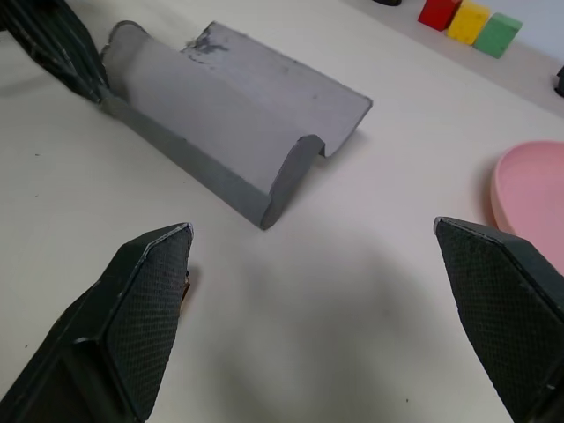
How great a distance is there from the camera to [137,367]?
66mm

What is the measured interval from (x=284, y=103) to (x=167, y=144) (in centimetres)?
8.7

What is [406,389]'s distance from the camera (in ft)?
0.476

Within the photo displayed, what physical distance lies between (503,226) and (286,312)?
0.150m

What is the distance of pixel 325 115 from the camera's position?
24.2cm

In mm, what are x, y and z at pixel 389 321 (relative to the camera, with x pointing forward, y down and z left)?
(170, 54, -54)

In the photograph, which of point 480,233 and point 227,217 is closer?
point 480,233

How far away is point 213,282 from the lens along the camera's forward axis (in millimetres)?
175

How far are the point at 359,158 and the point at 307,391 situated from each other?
0.548 feet

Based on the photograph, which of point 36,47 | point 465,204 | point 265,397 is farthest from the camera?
point 465,204

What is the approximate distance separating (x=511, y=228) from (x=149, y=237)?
0.212 meters

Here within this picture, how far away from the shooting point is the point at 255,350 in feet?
0.512

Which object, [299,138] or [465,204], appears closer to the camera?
[299,138]

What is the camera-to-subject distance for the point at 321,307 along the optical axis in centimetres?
17.5

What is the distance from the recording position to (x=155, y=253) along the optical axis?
7.7 centimetres

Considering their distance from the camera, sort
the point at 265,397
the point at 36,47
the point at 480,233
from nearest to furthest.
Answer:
the point at 480,233, the point at 265,397, the point at 36,47

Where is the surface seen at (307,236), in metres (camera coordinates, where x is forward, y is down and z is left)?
(0.205, 0.015, -0.018)

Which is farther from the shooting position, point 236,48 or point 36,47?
point 236,48

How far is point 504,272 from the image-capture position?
0.230ft

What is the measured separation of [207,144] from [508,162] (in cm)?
23.5

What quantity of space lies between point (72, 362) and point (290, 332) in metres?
0.120

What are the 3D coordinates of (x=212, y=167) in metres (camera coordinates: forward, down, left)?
(0.195, -0.024, 0.036)

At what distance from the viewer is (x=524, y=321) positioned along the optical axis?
0.211 feet
